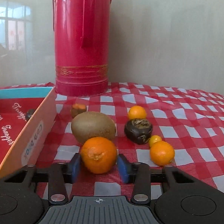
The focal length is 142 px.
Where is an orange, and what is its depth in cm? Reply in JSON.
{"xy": [99, 155], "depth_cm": 14.1}
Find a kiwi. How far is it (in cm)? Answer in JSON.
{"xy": [93, 126], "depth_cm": 16.6}
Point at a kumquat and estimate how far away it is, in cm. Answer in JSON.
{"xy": [155, 139], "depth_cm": 18.6}
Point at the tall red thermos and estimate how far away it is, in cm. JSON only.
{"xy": [81, 43], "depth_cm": 27.1}
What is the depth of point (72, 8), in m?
0.232
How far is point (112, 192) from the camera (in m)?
0.140
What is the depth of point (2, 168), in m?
0.091
